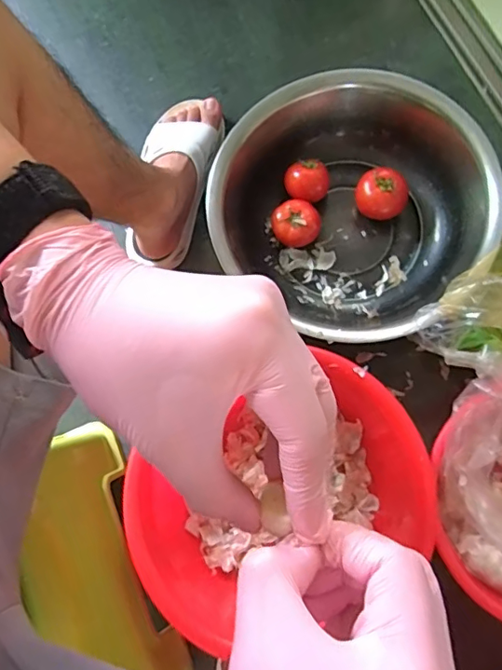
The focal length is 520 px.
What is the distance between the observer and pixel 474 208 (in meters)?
0.703

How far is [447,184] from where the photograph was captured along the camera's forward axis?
740 mm

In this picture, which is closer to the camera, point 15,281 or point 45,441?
point 15,281

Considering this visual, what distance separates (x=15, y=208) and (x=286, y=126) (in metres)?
0.618

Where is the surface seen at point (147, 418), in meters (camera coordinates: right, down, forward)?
(-0.038, 0.031, 0.195)

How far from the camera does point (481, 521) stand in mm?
579

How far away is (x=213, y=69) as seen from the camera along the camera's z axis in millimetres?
855

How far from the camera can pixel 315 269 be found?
763mm

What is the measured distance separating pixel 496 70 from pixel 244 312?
911mm

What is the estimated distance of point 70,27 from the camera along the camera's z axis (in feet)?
2.924

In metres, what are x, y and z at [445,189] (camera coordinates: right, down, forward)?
(0.279, -0.209, 0.744)

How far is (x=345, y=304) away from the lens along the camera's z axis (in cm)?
74.2

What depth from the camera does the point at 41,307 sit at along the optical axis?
0.199 metres

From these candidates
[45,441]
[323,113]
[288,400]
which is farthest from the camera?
[323,113]

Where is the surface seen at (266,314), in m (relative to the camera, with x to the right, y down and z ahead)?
(0.006, -0.007, 0.187)

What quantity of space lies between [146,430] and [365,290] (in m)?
0.602

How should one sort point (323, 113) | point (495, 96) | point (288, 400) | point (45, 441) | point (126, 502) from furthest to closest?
point (495, 96) > point (323, 113) > point (126, 502) > point (45, 441) > point (288, 400)

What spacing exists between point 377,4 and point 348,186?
338 mm

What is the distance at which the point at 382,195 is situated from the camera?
72.3 cm

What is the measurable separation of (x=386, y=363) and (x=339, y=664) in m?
0.626

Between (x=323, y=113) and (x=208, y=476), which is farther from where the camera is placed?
(x=323, y=113)

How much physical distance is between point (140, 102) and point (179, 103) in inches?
3.29

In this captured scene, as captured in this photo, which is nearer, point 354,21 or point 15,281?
point 15,281
